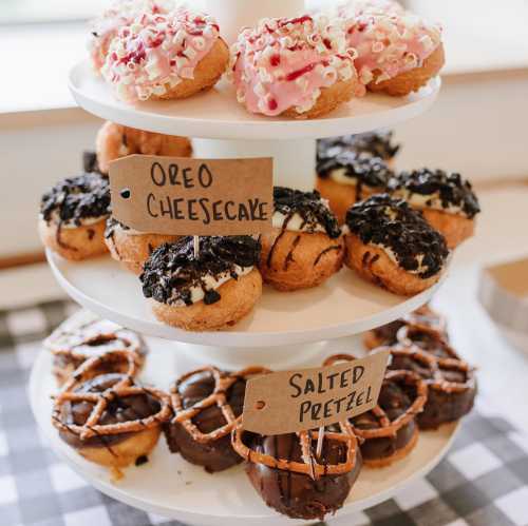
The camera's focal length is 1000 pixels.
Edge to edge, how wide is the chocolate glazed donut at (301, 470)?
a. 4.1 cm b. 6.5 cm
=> b
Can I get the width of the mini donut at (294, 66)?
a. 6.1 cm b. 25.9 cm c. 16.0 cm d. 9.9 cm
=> a
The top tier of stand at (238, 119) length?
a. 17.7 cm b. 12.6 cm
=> a
